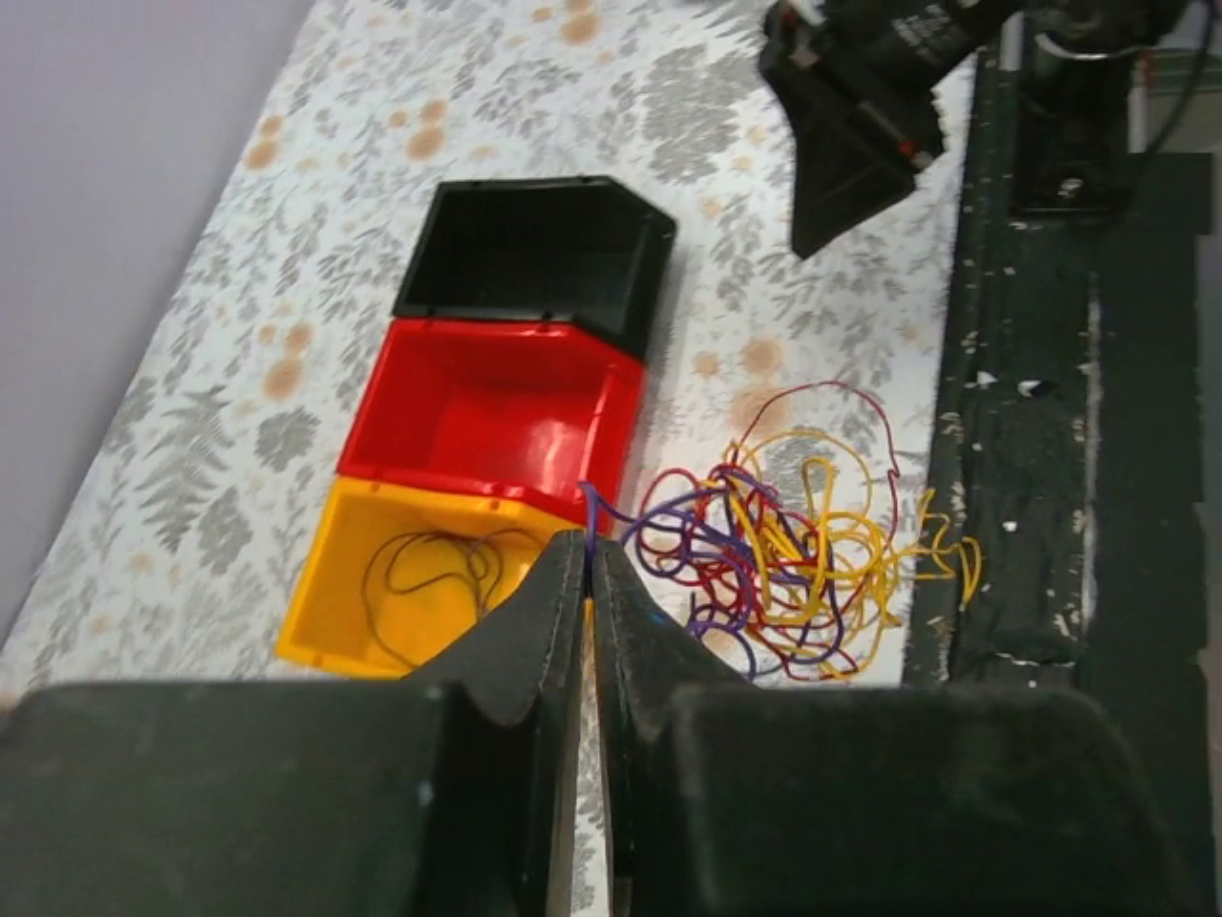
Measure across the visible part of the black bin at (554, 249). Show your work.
Physical size ≈ 18.0 cm
Edges: (423, 232), (662, 275)
Apparent size = √((662 − 423)² + (275 − 232)²) = 243 px
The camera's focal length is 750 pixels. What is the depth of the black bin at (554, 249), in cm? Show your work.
Distance = focal length × physical size / apparent size = 750 × 18.0 / 243 = 55.6 cm
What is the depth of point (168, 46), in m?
0.712
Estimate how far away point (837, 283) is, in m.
0.526
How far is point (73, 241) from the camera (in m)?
0.650
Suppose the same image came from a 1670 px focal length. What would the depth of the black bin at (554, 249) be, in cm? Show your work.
Distance = focal length × physical size / apparent size = 1670 × 18.0 / 243 = 123.7 cm
